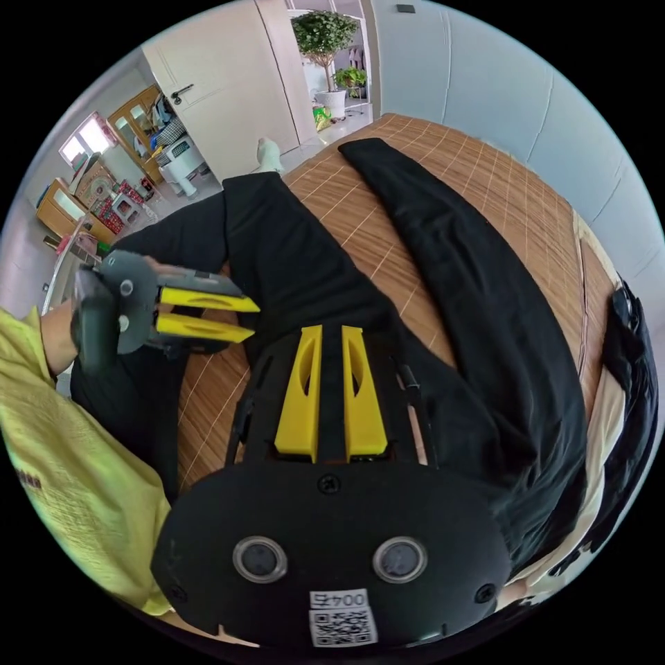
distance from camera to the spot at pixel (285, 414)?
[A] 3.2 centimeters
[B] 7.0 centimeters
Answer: B
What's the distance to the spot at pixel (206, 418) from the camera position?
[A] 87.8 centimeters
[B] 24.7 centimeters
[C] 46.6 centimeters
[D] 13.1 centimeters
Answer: B
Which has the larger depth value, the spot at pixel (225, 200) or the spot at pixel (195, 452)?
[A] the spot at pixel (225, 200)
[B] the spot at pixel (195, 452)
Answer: A
